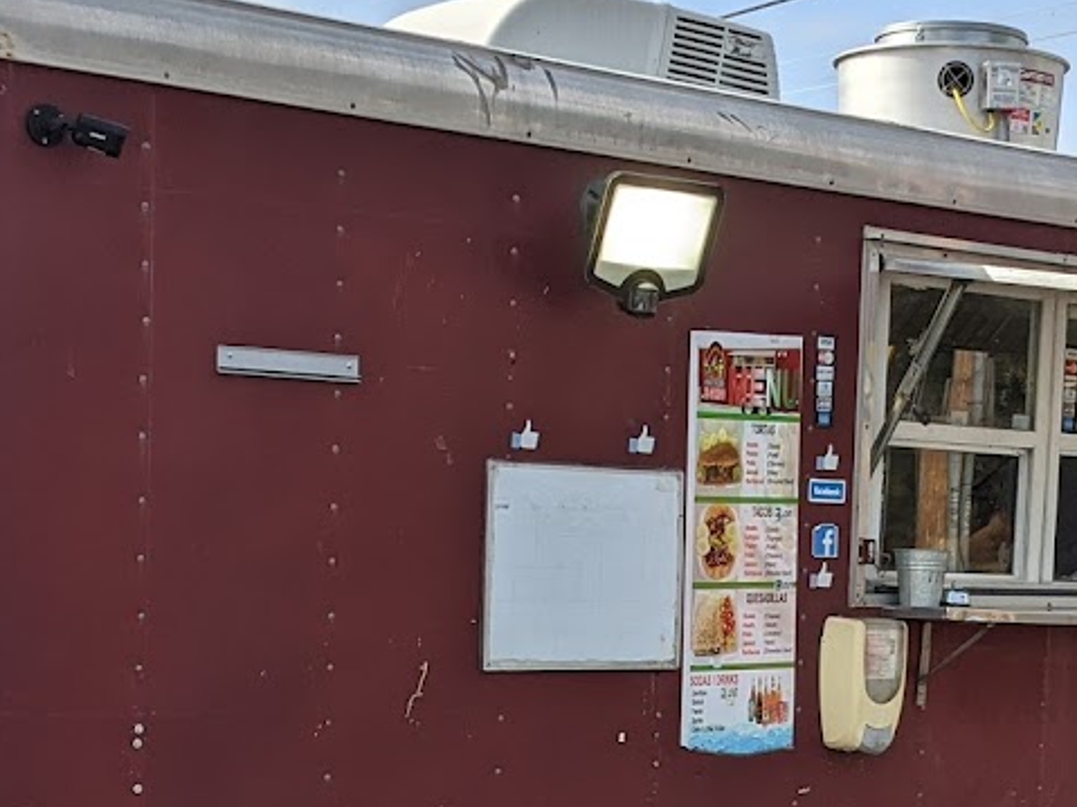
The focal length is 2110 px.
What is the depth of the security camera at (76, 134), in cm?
416.4
